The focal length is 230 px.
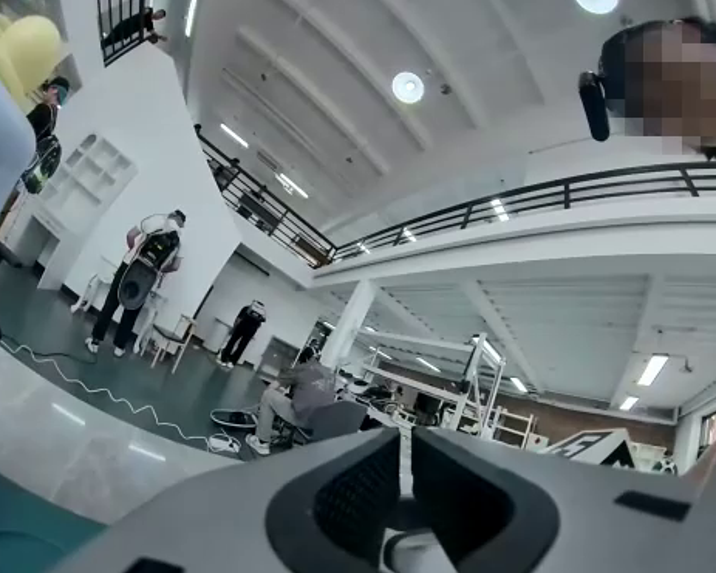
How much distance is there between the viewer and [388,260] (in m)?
3.342

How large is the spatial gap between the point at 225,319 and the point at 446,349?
5.392 metres

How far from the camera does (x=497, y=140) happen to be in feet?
11.458

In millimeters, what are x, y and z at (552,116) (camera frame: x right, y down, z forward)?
(3068, -3031, 2666)

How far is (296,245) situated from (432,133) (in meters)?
4.245

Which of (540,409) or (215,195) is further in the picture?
(540,409)

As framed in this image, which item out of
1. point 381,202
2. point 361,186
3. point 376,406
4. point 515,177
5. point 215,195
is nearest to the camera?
point 376,406

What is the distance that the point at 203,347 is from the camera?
5202 millimetres

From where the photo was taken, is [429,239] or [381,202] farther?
[381,202]

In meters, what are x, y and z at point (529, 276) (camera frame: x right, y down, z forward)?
(1.565, -0.129, 1.791)

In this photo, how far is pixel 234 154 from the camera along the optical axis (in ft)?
24.811

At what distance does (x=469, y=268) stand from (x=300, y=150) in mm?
7058

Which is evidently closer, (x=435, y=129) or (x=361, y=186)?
(x=435, y=129)

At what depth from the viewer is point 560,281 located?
73.07 inches

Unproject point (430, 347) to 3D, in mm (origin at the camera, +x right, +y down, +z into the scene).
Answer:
(744, 634, 2274)

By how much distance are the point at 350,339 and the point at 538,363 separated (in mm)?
3861

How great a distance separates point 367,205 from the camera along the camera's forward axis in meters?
6.352

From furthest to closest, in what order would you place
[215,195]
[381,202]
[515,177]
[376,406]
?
[381,202]
[515,177]
[215,195]
[376,406]

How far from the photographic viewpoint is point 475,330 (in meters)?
3.954

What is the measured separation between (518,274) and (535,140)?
9.222ft

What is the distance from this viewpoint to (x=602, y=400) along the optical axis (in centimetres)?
349.3

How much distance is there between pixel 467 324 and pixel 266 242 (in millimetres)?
4514

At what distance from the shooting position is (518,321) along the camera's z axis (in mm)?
2890
